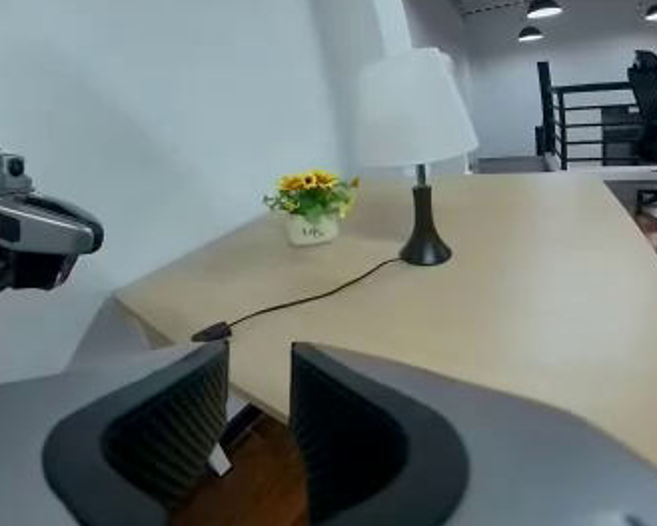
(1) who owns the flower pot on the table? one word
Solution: Unknown
(2) Work out whether the surface at <196, 83> or the lamp near <412, 117> is the more distant one.
Solution: the surface at <196, 83>
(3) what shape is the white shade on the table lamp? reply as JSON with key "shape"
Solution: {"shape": "truncated cone"}
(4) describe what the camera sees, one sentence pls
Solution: A gripper with two dark ridged fingers is in front of a light wood table holding a table lamp with a black cord and a small pot of yellow flowers, with a railing and hanging lights in the background.
